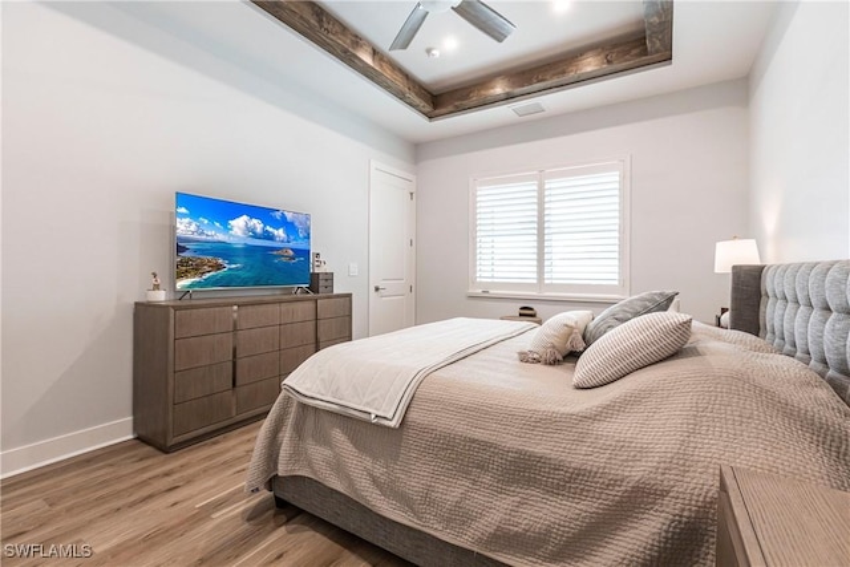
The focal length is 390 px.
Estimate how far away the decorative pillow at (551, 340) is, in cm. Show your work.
Edges: (517, 354), (594, 317)
Actual span ~ 38.9 cm
Apparent span = sqrt((594 - 517)**2 + (354 - 317)**2) = 85 px
Depth = focal length * actual span / apparent span = 390 * 38.9 / 85 = 178.5 cm
